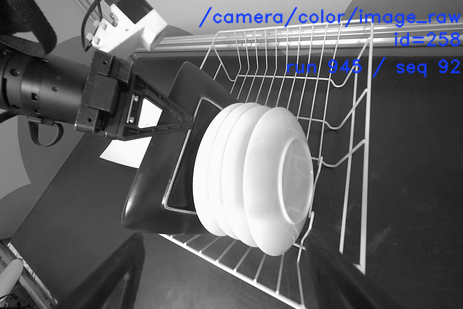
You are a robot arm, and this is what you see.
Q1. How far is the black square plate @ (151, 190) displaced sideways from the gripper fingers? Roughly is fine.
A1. Left by 8 centimetres

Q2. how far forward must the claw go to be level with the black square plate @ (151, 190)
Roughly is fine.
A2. 10 centimetres

